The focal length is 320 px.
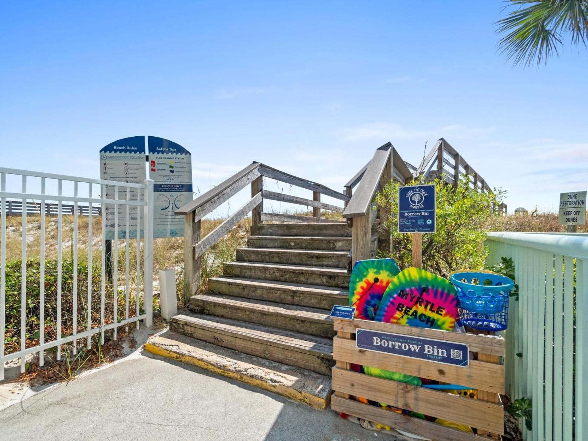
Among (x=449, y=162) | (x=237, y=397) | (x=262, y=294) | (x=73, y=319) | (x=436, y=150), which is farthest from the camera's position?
(x=449, y=162)

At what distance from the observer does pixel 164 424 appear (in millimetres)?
2086

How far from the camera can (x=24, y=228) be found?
8.32ft

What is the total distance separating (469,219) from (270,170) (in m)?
2.84

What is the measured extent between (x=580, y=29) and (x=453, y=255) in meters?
7.65

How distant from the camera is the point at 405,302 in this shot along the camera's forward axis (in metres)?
2.19

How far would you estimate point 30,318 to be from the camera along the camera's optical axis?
3.07 m

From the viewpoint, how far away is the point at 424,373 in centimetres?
203

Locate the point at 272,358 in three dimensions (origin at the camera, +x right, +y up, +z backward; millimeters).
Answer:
(-199, -1225, -2862)

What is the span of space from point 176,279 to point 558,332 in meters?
3.78

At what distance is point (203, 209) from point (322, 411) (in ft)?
8.09

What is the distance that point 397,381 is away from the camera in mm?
2124

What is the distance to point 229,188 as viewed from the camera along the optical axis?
4142 millimetres

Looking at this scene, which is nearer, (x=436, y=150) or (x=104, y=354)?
(x=104, y=354)

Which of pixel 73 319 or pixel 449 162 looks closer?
pixel 73 319

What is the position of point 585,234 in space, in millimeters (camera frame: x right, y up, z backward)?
(2551, -121, -2923)

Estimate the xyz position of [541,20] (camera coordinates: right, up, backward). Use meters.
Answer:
(5.61, 4.55, -7.52)

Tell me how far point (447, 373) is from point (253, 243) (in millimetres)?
3236

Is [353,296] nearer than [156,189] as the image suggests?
Yes

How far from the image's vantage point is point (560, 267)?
1606 mm

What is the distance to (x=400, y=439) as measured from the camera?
80.7 inches

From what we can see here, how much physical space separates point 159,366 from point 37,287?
1680 millimetres

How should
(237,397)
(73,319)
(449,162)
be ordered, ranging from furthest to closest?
(449,162)
(73,319)
(237,397)
